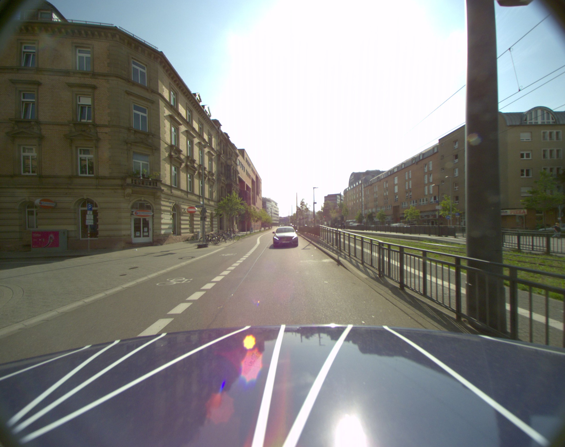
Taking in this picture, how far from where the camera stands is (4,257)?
482 inches

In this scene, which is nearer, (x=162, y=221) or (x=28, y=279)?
(x=28, y=279)

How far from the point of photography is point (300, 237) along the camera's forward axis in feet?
79.6

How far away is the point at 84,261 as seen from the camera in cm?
1075

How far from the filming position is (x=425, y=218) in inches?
1888

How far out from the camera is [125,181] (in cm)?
1466

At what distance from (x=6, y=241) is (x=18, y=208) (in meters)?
2.39

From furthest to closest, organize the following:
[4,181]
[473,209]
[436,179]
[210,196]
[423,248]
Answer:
[436,179]
[210,196]
[4,181]
[423,248]
[473,209]

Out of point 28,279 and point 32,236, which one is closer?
point 28,279

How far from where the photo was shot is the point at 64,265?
31.6 ft

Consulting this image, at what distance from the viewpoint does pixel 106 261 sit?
35.1 ft

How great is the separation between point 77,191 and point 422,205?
61057 millimetres

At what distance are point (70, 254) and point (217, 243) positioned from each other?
30.7ft

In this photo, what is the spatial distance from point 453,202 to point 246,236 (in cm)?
3369

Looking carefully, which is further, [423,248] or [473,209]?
[423,248]

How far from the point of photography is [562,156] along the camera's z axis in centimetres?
2971

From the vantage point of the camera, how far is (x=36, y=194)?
13.9 metres

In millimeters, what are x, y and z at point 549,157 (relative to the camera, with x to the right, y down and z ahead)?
(41647, -10589, 31084)

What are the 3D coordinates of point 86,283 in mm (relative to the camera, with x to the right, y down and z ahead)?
(-6249, 1839, 6293)

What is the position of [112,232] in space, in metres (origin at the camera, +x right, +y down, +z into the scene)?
(-12.57, 0.46, 14.59)

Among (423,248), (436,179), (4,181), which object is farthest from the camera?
(436,179)

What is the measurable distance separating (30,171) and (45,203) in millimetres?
3134

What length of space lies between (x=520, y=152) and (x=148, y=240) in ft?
165
